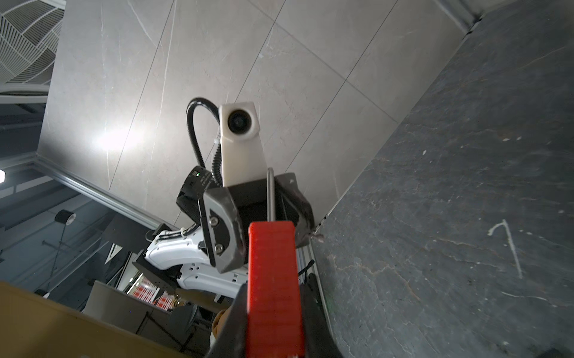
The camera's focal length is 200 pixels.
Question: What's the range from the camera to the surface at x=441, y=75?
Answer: Looks like 50.4 centimetres.

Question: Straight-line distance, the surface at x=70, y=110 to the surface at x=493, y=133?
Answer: Looks like 104.5 centimetres.

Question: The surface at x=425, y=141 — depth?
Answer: I'd estimate 44.2 centimetres.

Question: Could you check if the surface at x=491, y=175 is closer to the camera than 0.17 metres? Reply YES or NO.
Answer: NO

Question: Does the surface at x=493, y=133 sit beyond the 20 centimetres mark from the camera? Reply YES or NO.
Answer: YES

